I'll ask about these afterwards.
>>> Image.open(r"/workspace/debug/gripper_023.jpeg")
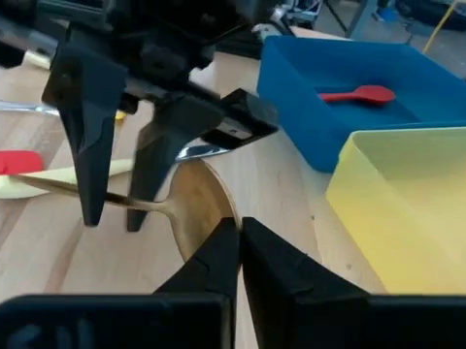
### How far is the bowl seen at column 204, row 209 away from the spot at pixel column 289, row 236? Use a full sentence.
Between the bowl seen at column 204, row 209 and the spot at pixel column 289, row 236, the distance is 16.4 cm.

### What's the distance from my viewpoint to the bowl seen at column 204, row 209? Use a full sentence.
By my estimate, the bowl seen at column 204, row 209 is 12.0 cm from the camera.

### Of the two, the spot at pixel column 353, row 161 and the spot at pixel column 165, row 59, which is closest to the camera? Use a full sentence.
Between the spot at pixel column 353, row 161 and the spot at pixel column 165, row 59, the one more in the foreground is the spot at pixel column 165, row 59.

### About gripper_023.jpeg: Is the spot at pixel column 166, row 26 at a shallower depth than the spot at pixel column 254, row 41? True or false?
True

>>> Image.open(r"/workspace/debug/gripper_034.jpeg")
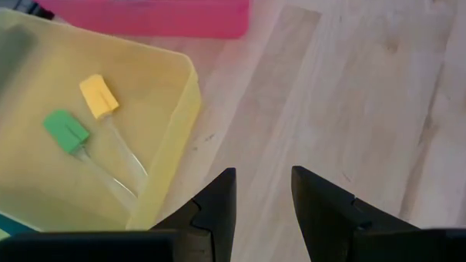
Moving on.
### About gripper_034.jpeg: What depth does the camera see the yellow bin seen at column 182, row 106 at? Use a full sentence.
The yellow bin seen at column 182, row 106 has a depth from the camera of 24.8 cm.

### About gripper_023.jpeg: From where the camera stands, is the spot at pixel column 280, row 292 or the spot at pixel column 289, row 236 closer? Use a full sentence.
Of the spot at pixel column 280, row 292 and the spot at pixel column 289, row 236, nearest the camera position is the spot at pixel column 280, row 292.

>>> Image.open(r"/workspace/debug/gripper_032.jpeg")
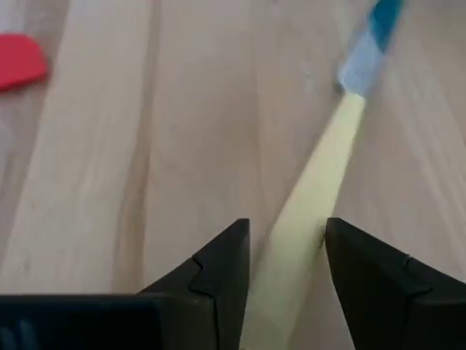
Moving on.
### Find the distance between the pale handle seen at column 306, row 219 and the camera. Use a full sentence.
The depth of the pale handle seen at column 306, row 219 is 11.7 cm.

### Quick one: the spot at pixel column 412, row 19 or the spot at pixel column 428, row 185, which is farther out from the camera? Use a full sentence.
Comparing the spot at pixel column 428, row 185 with the spot at pixel column 412, row 19, the object at greater depth is the spot at pixel column 412, row 19.

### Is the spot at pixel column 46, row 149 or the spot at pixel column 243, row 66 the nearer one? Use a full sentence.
Comparing the spot at pixel column 46, row 149 with the spot at pixel column 243, row 66, the nearer to the camera is the spot at pixel column 46, row 149.

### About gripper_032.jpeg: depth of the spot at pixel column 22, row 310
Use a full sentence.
The photo places the spot at pixel column 22, row 310 at a depth of 3.7 cm.

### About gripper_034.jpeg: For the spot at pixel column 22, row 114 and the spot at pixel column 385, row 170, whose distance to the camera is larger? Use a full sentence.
Between the spot at pixel column 22, row 114 and the spot at pixel column 385, row 170, the greater distance from the camera belongs to the spot at pixel column 22, row 114.

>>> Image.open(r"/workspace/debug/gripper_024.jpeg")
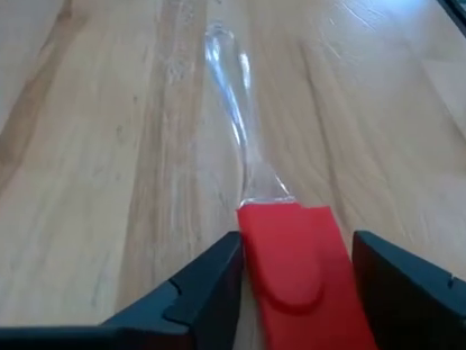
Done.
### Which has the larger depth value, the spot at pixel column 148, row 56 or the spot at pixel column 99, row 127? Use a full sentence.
Of the spot at pixel column 148, row 56 and the spot at pixel column 99, row 127, the more remote from the camera is the spot at pixel column 148, row 56.

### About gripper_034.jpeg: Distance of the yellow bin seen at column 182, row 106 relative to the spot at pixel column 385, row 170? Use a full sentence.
From the spot at pixel column 385, row 170 to the yellow bin seen at column 182, row 106 it is 21.1 cm.

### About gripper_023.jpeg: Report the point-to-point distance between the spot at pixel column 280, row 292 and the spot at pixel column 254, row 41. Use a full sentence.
From the spot at pixel column 280, row 292 to the spot at pixel column 254, row 41 it is 48.4 cm.

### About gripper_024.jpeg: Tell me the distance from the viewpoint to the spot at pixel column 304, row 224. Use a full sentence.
By my estimate, the spot at pixel column 304, row 224 is 11.3 cm from the camera.

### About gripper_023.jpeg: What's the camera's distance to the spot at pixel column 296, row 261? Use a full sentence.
From where the picture was taken, the spot at pixel column 296, row 261 is about 7.3 cm away.

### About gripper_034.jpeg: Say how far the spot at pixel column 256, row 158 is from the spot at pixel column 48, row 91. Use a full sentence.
The real-world distance between the spot at pixel column 256, row 158 and the spot at pixel column 48, row 91 is approximately 28.1 cm.

